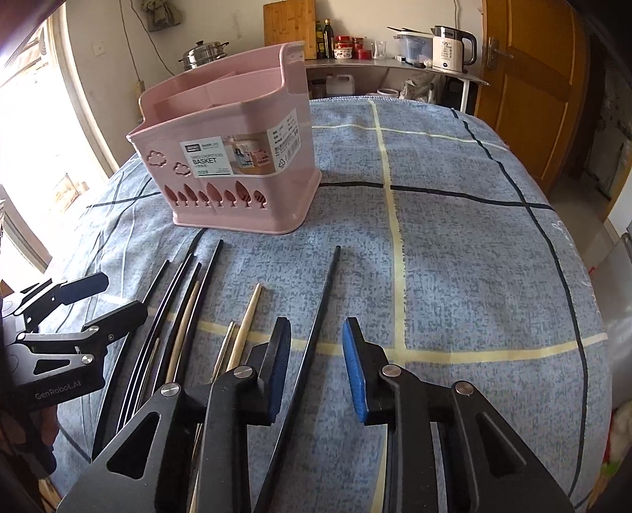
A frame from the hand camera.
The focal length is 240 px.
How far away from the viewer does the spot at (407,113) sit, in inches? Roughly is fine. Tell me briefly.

The distance between the lens and the spot at (407,113) is 13 in.

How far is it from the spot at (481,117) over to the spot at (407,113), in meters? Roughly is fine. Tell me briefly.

Taking depth into account, the spot at (481,117) and the spot at (407,113) are 1.03 m apart.

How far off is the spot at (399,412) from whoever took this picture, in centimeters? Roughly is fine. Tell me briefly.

Measured from the camera, the spot at (399,412) is 6 cm away.

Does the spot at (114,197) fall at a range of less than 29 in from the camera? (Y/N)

Y

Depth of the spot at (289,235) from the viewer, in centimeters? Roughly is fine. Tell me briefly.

In this image, the depth of the spot at (289,235) is roughly 19 cm.

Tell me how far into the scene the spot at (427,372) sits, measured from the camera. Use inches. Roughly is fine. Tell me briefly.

The estimated depth of the spot at (427,372) from the camera is 5 in.

